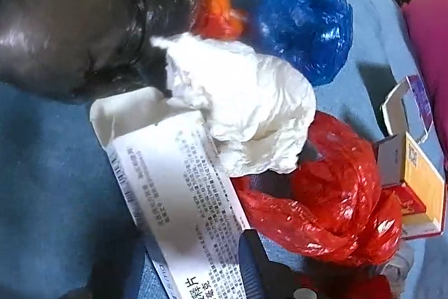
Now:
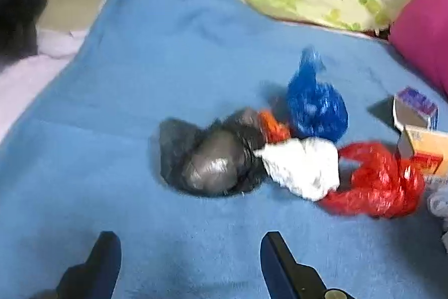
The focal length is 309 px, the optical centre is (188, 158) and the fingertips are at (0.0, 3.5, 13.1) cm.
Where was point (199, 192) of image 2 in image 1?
[2, 78]
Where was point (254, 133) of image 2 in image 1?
[173, 2]
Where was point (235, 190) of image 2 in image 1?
[84, 93]
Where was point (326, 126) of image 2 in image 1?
[309, 59]
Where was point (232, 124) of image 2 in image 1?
out of view
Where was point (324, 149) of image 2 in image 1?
[296, 91]
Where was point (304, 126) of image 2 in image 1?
[273, 35]
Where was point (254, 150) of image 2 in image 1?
[153, 33]
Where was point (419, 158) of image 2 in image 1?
[401, 192]
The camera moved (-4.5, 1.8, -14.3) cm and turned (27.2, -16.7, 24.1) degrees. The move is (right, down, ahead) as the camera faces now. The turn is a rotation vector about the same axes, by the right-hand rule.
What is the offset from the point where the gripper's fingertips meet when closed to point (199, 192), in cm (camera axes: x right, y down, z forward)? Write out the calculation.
Match in image 1: (2, 78)
Lens distortion: noticeable, but triangulation still works here
With the camera's turn undone = (2, 78) rotated by (-27.2, 16.7, -24.1) degrees = (118, 284)
Shift in y = 284 − 192 = 92 px
Pixels from centre = 284 − 158 = 126 px
Depth = (focal length × move down − pixels from centre × move ahead) ÷ shift = (309 × 1.8 − 126 × (-14.3)) ÷ 92 = (556.2 − (-1801.8)) ÷ 92 = 2358 ÷ 92 = 25.6 cm
Right of the camera = (x − centre x) × depth ÷ focal length = (199 − 188) × 25.6 ÷ 309 = 0.9 cm
Down from the camera = (y − centre y) × depth ÷ focal length = (192 − 158) × 25.6 ÷ 309 = 2.8 cm
From the fingertips = (right, down, depth) − fingertips = (0.9, 2.8, 25.6) − (0.0, 3.5, 13.1) = (0.9, -0.7, 12.5) cm
If I closed now, would that point be between the fingertips? no
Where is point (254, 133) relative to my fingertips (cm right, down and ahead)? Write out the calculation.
Match in image 1: (173, 2)
Lens distortion: too large to triangulate
Estimated depth ≈ 28.5 cm
Right of the camera = (x − centre x) × depth ÷ focal length = (254 − 188) × 28.5 ÷ 309 = 6.1 cm
Down from the camera = (y − centre y) × depth ÷ focal length = (133 − 158) × 28.5 ÷ 309 = -2.3 cm
From the fingertips = (right, down, depth) − fingertips = (6.1, -2.3, 28.5) − (0.0, 3.5, 13.1) = (6.1, -5.8, 15.4) cm
If I closed now, would that point be between the fingertips? no
